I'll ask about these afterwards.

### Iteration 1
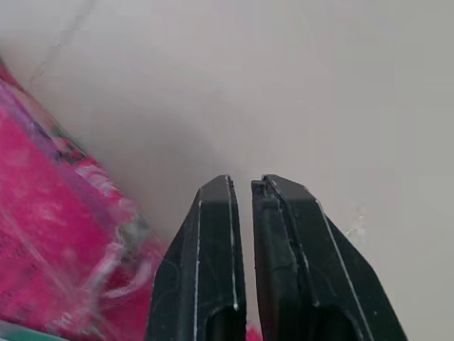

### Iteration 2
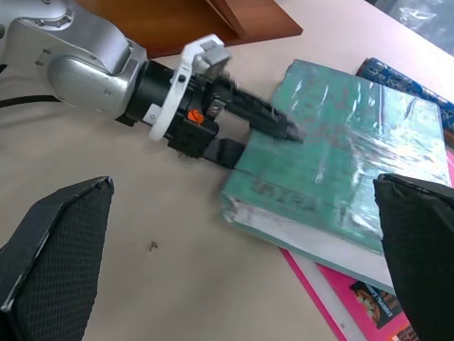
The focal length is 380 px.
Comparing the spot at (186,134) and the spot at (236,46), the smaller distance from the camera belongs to the spot at (186,134).
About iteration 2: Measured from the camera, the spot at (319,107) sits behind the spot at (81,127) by 1.9 in.
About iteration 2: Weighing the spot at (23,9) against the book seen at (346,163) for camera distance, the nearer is the spot at (23,9).
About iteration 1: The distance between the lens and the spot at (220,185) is 3.3 in.
